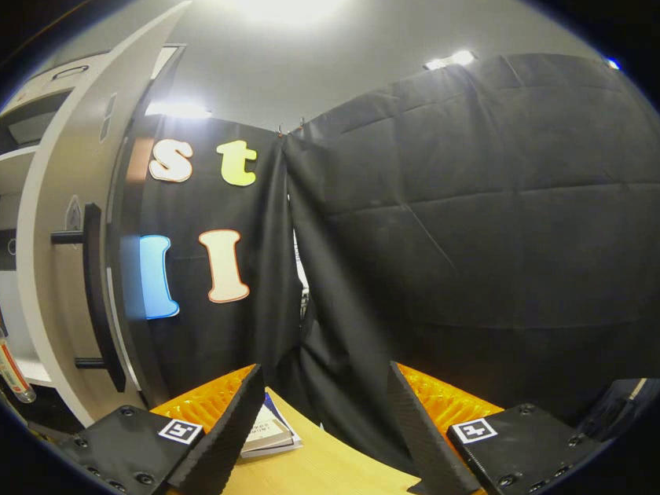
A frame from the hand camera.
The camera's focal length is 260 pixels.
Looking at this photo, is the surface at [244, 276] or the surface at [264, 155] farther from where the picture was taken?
The surface at [264, 155] is farther.
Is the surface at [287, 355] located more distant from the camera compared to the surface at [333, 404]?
yep
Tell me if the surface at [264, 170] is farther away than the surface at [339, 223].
yep
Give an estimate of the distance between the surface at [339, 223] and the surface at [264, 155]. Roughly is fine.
The distance is about 61cm.
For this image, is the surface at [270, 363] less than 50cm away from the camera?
nope
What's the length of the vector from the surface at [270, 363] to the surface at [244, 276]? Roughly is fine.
43cm or so.
